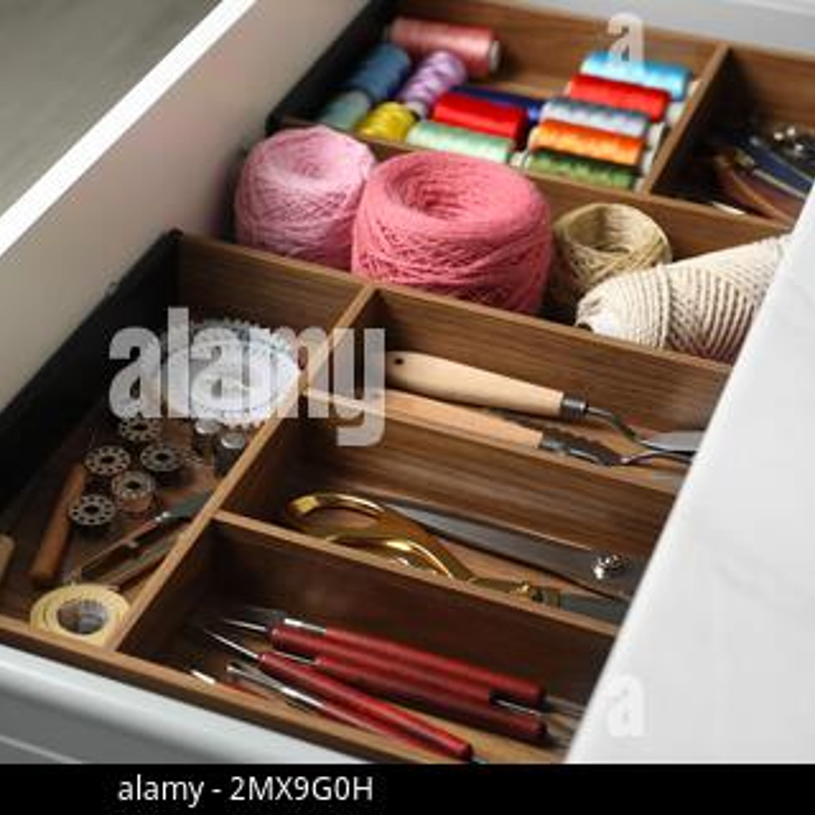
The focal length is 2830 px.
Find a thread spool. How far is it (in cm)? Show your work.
Position in the image: (688, 301)
Endpoints: (579, 324), (770, 281)
Span in pixels = √((770 - 579)² + (324 - 281)²) = 196 px
Actual span ≈ 9.3 cm
Depth = focal length · actual span / span in pixels = 2830 · 9.3 / 196 = 134.3 cm
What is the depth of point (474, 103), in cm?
155.6
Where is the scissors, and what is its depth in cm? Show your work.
Position in the image: (426, 551)
Endpoints: (289, 503), (620, 620)
Span in pixels = √((620 - 289)² + (620 - 503)²) = 351 px
Actual span ≈ 15.5 cm
Depth = focal length · actual span / span in pixels = 2830 · 15.5 / 351 = 125.0 cm
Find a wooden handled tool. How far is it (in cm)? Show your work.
Position in the image: (469, 385)
Endpoints: (388, 365), (564, 406)
Span in pixels = √((564 - 388)² + (406 - 365)²) = 181 px
Actual span ≈ 8.4 cm
Depth = focal length · actual span / span in pixels = 2830 · 8.4 / 181 = 131.3 cm
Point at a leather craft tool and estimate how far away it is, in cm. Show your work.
Position in the image: (406, 660)
Endpoints: (233, 612), (581, 711)
Span in pixels = √((581 - 233)² + (711 - 612)²) = 362 px
Actual span ≈ 15.0 cm
Depth = focal length · actual span / span in pixels = 2830 · 15.0 / 362 = 117.3 cm
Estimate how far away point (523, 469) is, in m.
1.25
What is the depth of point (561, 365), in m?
1.32
